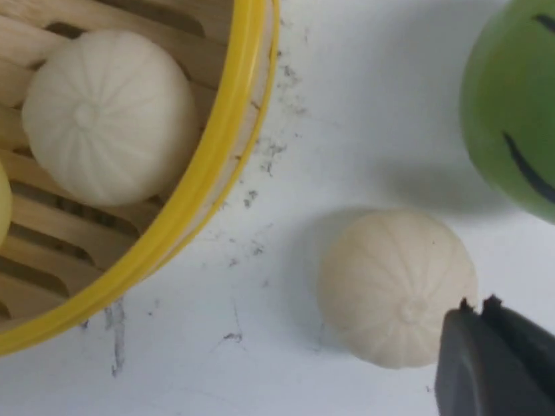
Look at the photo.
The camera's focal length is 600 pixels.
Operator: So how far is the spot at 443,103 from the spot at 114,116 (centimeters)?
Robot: Roughly 11.7 cm.
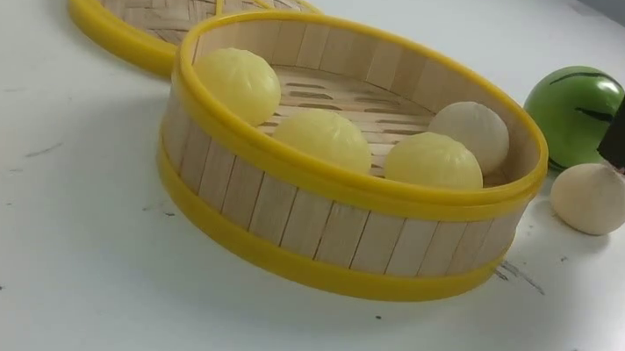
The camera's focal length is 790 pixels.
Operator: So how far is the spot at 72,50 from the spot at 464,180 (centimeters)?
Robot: Roughly 28.7 cm.
